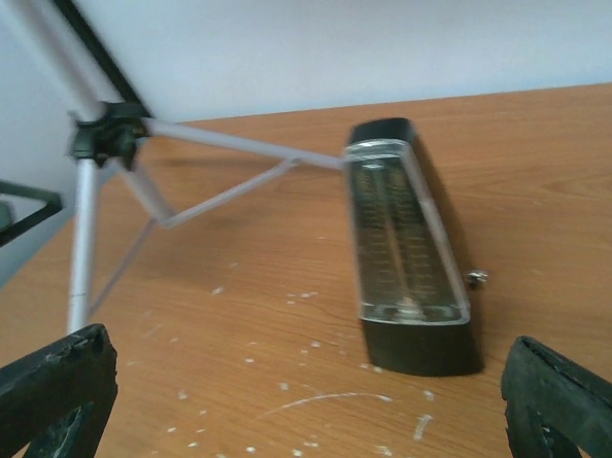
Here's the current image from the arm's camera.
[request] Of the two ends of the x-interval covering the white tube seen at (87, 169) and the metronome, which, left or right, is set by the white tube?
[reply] left
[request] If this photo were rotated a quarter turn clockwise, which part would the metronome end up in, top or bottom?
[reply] bottom
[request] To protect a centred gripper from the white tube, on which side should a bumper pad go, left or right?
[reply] left
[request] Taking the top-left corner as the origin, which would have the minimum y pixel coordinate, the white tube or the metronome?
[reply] the white tube
